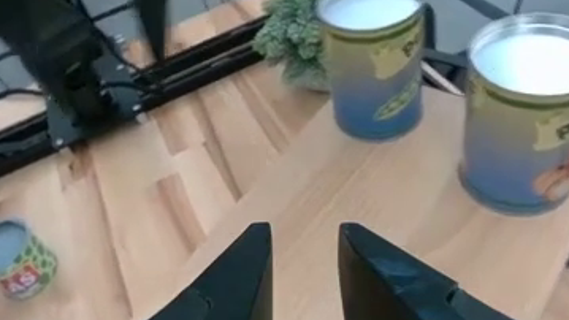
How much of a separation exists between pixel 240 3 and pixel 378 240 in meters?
0.783

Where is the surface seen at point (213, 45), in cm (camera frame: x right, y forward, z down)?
(-10.5, 74.6, -16.8)

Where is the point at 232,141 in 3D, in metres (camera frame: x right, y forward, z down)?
(-0.064, 0.623, -0.022)

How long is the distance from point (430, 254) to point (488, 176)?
5.8 cm

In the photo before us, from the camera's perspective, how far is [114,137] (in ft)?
2.197

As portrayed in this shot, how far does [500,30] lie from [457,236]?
123mm

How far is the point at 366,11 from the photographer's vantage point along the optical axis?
0.328 meters

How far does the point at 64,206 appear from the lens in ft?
1.973

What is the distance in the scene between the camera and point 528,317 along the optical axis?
11.00 inches

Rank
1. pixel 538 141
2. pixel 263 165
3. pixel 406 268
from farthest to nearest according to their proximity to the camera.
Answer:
1. pixel 263 165
2. pixel 538 141
3. pixel 406 268

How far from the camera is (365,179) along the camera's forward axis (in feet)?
1.181

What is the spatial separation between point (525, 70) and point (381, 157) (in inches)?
5.02

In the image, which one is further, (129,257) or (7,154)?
(7,154)

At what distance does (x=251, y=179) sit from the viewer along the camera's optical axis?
576 millimetres

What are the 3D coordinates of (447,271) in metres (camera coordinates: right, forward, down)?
(0.095, 0.305, 0.065)

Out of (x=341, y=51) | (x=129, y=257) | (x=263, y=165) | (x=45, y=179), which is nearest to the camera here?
(x=341, y=51)

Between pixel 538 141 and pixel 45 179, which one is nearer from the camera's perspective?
pixel 538 141

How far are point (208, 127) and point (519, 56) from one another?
17.21 inches

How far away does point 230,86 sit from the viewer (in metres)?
0.695

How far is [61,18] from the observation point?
0.557m

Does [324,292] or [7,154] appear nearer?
[324,292]

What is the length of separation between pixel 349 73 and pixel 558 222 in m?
0.157

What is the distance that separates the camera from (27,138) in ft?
2.291
